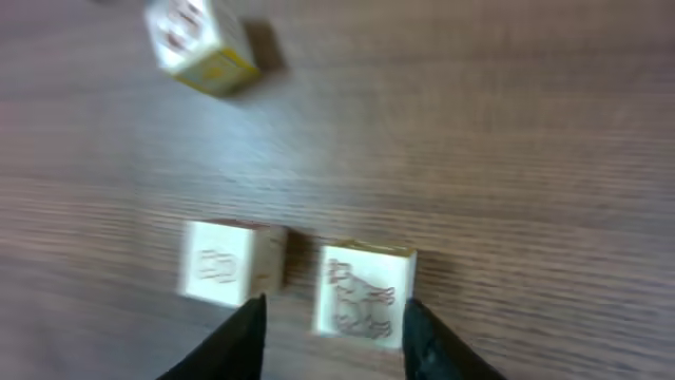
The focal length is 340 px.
(1) How far must the arm move sideways so the gripper is aligned with the red animal drawing at (362, 301), in centimeters?
Solution: Right: 0.9 cm.
(2) Figure out whether the cube at (366, 270) lies left or right of the hand.
Solution: Right.
(3) Is the gripper going to be short of the red animal drawing at (362, 301) even after moving 3.7 cm in the direction it points? True or false?
Solution: False.
